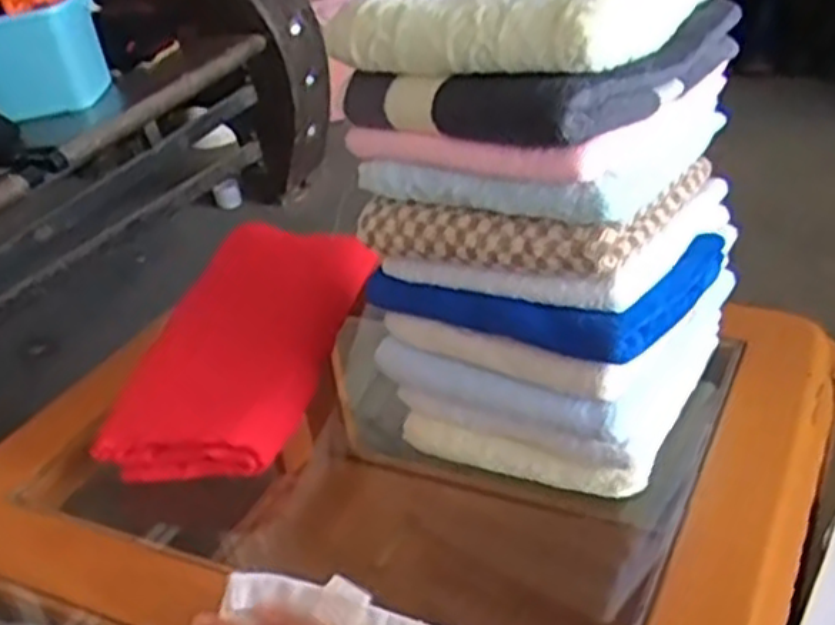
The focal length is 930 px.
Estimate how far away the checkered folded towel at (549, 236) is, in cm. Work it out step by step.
Edges: (356, 225), (706, 184)
Real size ≈ 22.7 cm
Apparent size = √((706 − 356)² + (225 − 184)²) = 352 px
Distance from the camera = focal length × real size ÷ apparent size = 930 × 22.7 ÷ 352 = 60.0 cm
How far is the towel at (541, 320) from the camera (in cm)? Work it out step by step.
Edges: (364, 294), (724, 257)
Real size ≈ 23.6 cm
Apparent size = √((724 − 364)² + (294 − 257)²) = 362 px
Distance from the camera = focal length × real size ÷ apparent size = 930 × 23.6 ÷ 362 = 60.6 cm
